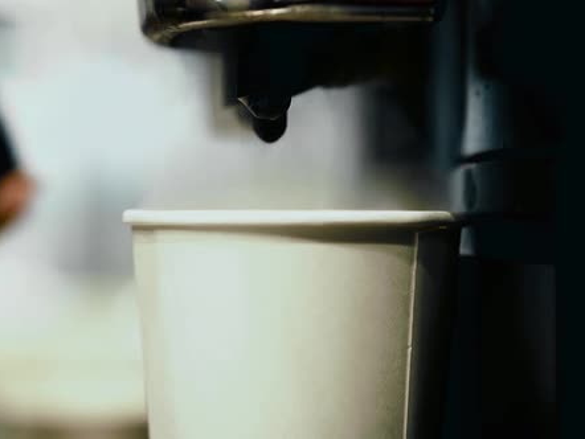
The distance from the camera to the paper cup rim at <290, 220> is 28.7 centimetres.
